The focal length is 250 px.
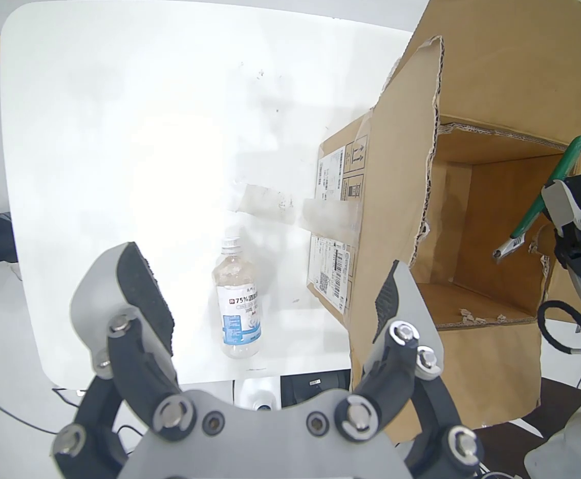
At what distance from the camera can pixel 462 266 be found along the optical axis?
479mm

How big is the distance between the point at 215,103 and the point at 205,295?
0.296 metres

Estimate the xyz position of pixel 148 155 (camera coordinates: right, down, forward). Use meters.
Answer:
(-0.206, -0.122, 0.339)

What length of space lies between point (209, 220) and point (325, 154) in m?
0.202

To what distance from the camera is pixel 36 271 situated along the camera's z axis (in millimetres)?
321

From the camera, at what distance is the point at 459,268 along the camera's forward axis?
0.485 m

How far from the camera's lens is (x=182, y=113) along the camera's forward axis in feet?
1.123

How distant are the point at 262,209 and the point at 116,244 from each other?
0.758 ft

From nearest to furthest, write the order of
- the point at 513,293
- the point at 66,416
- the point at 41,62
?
the point at 41,62 → the point at 513,293 → the point at 66,416

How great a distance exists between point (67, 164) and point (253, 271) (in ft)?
1.019

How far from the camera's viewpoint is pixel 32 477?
0.877m

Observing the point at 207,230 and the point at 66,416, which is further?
the point at 66,416

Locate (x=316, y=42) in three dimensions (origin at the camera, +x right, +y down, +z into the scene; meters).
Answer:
(0.039, -0.298, 0.373)

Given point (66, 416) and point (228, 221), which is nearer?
point (228, 221)

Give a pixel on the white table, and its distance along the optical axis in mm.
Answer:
[127,157], 333 mm

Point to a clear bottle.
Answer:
(238, 306)

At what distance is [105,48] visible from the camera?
30.6 cm

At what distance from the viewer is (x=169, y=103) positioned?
1.102ft

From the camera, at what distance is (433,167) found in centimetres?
44.9
